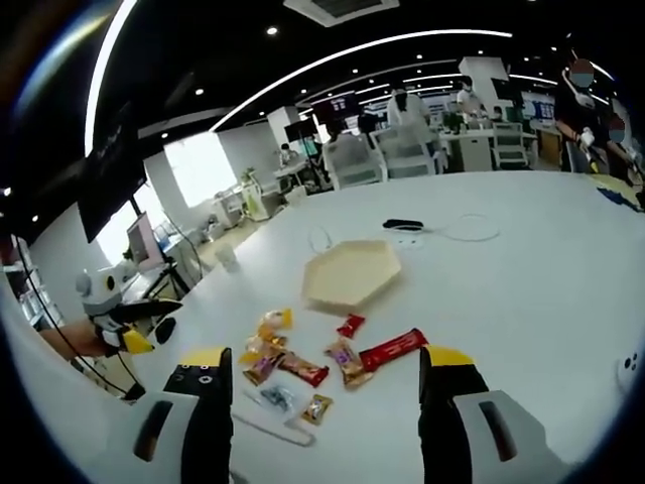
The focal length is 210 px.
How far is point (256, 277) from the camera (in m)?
0.579
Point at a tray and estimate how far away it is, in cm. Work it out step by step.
Pixel: (348, 274)
Endpoints: (310, 307), (385, 241)
Apparent size = sqrt((385 - 310)^2 + (307 - 241)^2) = 100 px
True size: about 21.5 cm
Depth = focal length * true size / apparent size = 210 * 21.5 / 100 = 45.1 cm
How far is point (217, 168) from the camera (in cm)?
455.9
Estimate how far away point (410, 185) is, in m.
0.824
